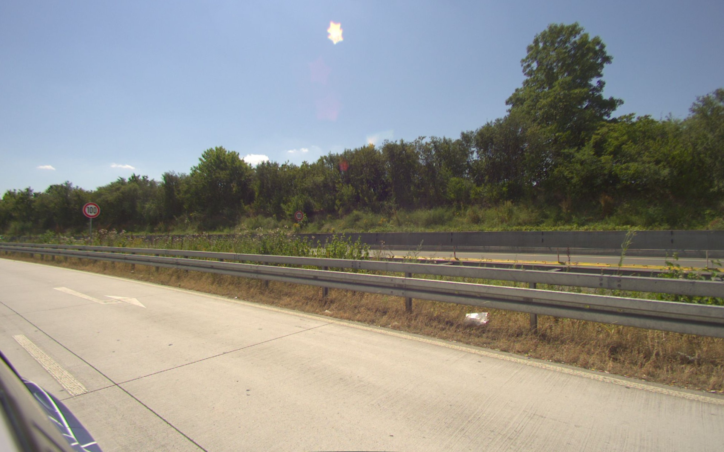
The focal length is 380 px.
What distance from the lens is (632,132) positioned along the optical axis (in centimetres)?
1972

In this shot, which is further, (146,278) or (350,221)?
(350,221)

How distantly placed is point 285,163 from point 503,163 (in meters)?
21.2

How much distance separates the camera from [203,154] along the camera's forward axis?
4223 cm

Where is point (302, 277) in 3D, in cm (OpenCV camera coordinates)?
(-110, 105, 762)

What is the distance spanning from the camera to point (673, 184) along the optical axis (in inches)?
709

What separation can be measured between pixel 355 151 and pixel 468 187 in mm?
10144

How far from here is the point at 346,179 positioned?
107 ft

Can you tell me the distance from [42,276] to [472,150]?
81.2 feet

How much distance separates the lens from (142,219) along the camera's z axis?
4777cm

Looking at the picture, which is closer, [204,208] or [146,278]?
[146,278]

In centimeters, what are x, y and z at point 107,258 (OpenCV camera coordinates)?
(-990, 130, 1494)

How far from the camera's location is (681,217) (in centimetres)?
1663

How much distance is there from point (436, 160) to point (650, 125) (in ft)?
42.4

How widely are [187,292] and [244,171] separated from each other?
33.6m

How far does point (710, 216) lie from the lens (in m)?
16.1

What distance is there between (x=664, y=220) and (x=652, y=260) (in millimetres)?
3688

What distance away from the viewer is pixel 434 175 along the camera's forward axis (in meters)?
25.7

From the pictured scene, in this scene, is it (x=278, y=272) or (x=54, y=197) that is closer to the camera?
(x=278, y=272)

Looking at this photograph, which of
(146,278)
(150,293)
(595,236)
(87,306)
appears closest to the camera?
(87,306)

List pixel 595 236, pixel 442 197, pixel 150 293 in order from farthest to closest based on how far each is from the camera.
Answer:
pixel 442 197
pixel 595 236
pixel 150 293

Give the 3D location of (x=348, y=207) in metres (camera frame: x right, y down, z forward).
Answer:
(-0.61, -1.31, 29.82)

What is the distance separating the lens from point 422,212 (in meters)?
25.1
